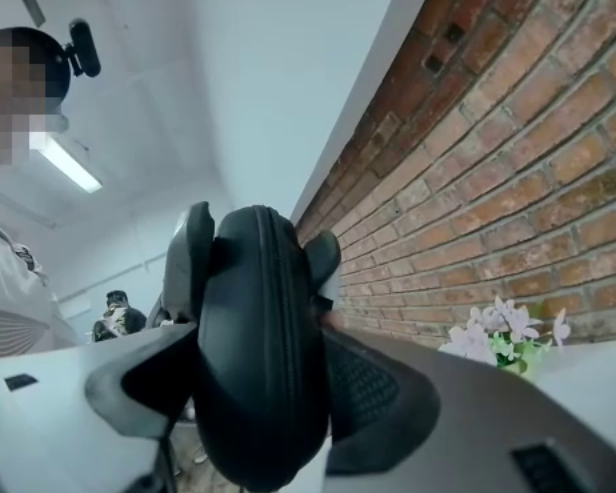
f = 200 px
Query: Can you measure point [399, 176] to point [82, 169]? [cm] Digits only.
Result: 258.5
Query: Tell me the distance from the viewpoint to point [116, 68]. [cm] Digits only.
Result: 74.8
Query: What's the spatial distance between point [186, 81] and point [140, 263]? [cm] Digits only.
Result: 227.1
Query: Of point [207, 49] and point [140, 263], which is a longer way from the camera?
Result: point [140, 263]
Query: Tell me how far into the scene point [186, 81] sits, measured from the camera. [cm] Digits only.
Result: 126.4
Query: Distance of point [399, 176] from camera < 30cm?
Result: No
